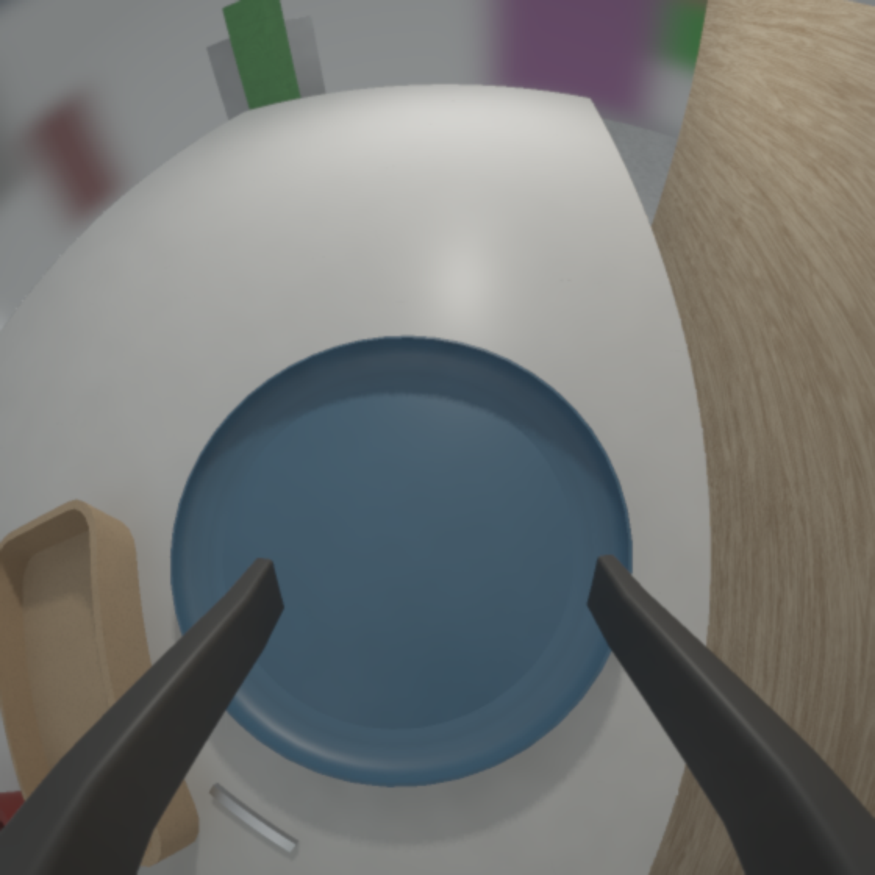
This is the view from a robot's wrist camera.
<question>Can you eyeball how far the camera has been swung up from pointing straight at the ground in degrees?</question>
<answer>~29 degrees</answer>
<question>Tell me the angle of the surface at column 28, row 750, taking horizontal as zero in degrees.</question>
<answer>~90 degrees</answer>
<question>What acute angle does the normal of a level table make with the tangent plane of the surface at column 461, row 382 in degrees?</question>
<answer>~67 degrees</answer>
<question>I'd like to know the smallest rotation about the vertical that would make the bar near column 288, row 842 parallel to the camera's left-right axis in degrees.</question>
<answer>~27 degrees</answer>
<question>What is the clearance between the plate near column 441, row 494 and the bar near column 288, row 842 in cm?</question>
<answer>~7 cm</answer>
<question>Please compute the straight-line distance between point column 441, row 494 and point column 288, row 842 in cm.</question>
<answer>~24 cm</answer>
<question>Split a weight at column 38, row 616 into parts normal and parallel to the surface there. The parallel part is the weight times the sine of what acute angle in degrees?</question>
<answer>~0 degrees</answer>
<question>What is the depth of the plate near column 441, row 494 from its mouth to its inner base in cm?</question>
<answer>~2 cm</answer>
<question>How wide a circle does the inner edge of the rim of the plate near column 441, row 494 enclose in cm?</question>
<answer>~27 cm</answer>
